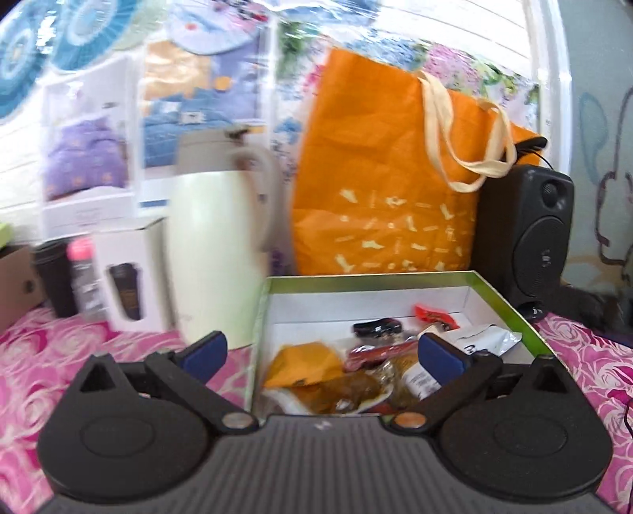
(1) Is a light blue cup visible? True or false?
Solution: false
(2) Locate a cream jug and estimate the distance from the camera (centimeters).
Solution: (213, 253), 30 centimetres
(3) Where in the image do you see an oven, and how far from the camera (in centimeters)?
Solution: not found
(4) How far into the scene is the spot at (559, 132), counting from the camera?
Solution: roughly 39 centimetres
